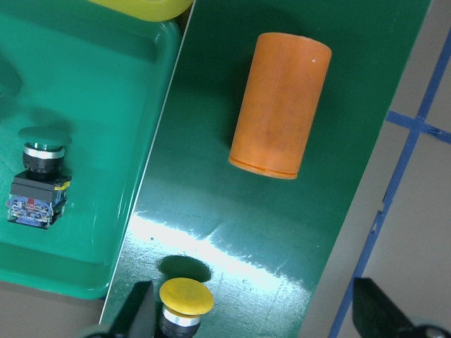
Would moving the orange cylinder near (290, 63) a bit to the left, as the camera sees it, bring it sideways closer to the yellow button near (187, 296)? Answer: Yes
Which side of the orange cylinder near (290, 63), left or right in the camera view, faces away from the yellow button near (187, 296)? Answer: Right
